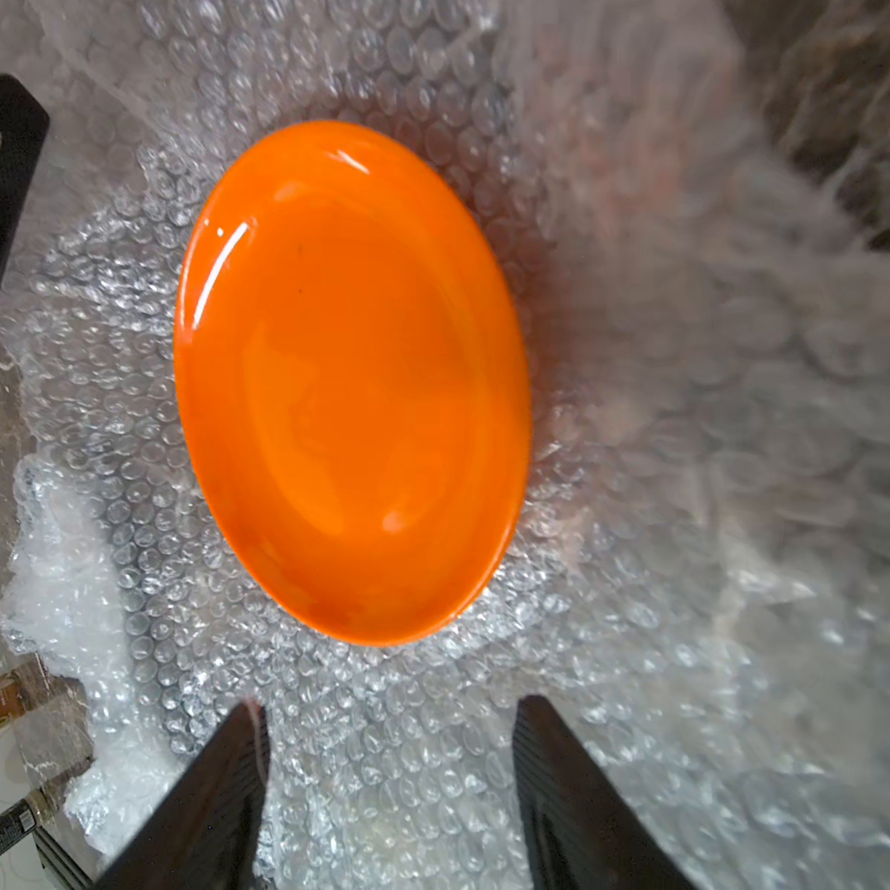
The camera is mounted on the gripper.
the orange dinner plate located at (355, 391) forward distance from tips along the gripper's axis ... 8.9 cm.
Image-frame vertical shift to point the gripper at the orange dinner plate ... Up.
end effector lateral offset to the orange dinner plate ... Left 1.2 cm.
